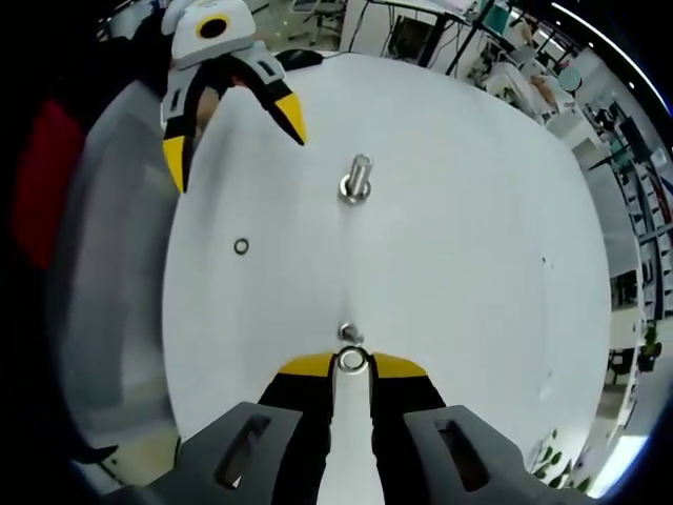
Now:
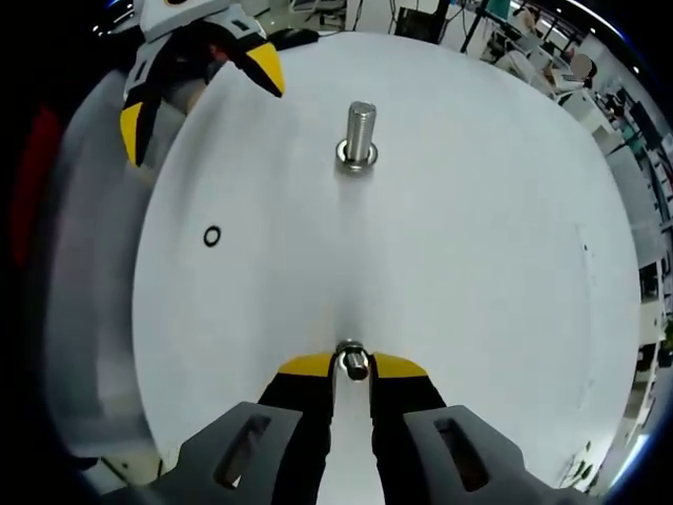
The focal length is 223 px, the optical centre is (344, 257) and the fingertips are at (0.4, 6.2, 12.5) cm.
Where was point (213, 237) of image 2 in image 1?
[243, 247]
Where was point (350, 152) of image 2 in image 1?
[351, 186]
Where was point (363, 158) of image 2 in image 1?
[359, 193]
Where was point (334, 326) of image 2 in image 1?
[335, 329]
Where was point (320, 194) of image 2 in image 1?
[326, 218]
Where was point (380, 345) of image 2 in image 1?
[376, 345]
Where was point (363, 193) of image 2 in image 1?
[359, 218]
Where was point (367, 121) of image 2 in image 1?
[366, 170]
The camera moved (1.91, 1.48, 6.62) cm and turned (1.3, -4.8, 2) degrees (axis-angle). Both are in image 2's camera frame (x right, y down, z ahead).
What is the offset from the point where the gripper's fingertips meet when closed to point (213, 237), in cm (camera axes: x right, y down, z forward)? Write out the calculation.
In image 1: (243, 247)
Lens distortion: too large to triangulate
Estimated depth ≈ 16.9 cm
Right of the camera ≈ -11.3 cm
Down from the camera ≈ -1.7 cm
Offset = (right, down, depth) − fingertips = (-11.3, -1.7, 16.9) − (0.4, 6.2, 12.5) = (-11.7, -7.9, 4.4) cm
Between the fingers? no
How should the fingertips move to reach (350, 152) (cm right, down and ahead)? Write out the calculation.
In image 1: (351, 186)
Lens distortion: too large to triangulate
Estimated depth ≈ 16.7 cm
Right of the camera ≈ 0.5 cm
Down from the camera ≈ -8.5 cm
Offset = (right, down, depth) − fingertips = (0.5, -8.5, 16.7) − (0.4, 6.2, 12.5) = (0.1, -14.7, 4.2) cm
Between the fingers? no
